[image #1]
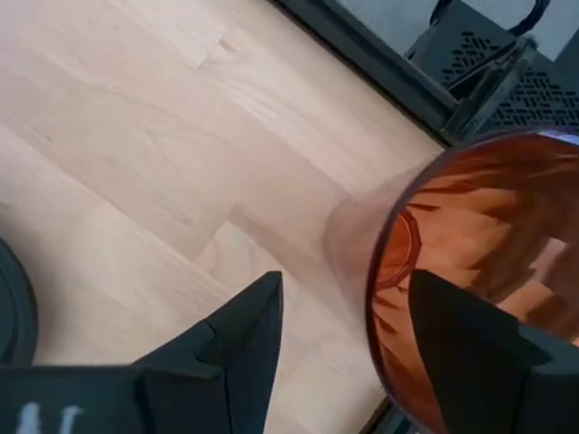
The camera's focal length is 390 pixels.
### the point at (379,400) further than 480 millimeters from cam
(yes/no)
No

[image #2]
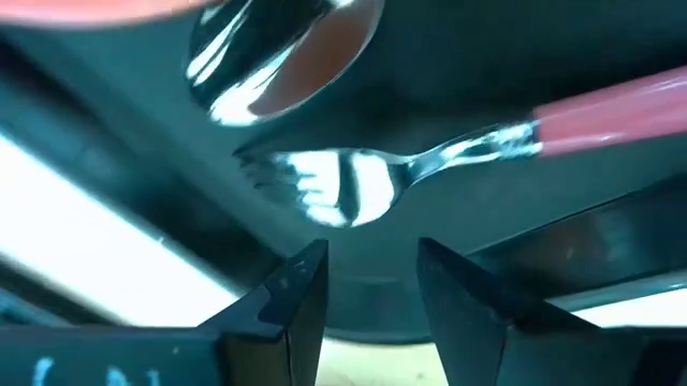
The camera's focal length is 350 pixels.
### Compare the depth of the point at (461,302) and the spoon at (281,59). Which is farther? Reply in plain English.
That would be the spoon at (281,59).

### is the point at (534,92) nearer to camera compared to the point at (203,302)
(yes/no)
Yes

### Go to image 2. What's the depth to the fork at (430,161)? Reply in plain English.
Roughly 115 millimeters from the viewpoint.

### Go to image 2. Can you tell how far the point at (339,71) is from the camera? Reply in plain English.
Approximately 105 millimeters.

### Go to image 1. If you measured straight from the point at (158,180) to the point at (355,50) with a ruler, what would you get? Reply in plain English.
Looks like 142 millimeters.

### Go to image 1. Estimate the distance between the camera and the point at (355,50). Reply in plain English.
It's 230 millimeters away.

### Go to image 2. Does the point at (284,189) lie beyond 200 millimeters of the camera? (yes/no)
No

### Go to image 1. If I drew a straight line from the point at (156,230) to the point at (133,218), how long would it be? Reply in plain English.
About 15 millimeters, straight-line.

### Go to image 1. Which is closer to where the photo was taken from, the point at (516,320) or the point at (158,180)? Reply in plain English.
The point at (516,320) is the nearer one.

